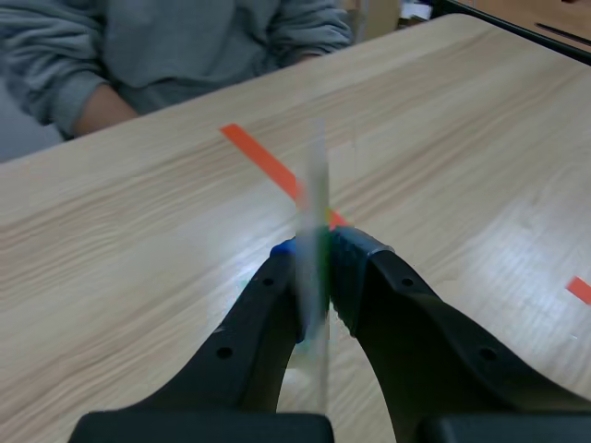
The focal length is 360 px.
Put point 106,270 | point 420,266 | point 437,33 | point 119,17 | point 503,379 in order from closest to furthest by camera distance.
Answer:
point 503,379
point 106,270
point 420,266
point 119,17
point 437,33

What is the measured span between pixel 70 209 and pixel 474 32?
2.117 ft

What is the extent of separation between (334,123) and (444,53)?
0.887 ft

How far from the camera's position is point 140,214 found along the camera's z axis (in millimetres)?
295

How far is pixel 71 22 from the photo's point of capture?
45.2cm

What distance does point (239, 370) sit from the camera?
2.56 inches

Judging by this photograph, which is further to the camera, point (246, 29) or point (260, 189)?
point (246, 29)

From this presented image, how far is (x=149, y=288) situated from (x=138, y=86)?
1.294ft

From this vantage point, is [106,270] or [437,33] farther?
[437,33]

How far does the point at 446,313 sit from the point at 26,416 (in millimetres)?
236

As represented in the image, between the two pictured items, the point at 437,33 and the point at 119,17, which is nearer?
the point at 119,17

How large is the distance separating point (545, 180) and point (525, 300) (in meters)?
0.161

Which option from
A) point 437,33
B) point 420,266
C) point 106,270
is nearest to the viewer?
point 106,270

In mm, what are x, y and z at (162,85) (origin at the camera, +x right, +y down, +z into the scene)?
(-204, -217, 541)

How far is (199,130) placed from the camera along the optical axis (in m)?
0.370

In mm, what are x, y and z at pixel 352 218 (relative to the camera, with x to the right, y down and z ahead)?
(46, -10, 313)

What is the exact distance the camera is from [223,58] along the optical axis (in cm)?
57.6

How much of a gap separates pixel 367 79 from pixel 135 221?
0.339 metres

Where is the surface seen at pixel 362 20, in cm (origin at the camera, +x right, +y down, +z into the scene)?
(33.6, -110.0, 189.1)

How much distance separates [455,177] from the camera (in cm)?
35.8

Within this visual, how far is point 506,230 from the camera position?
319 mm

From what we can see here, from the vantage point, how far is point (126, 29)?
488 mm

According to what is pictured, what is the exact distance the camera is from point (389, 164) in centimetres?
36.2
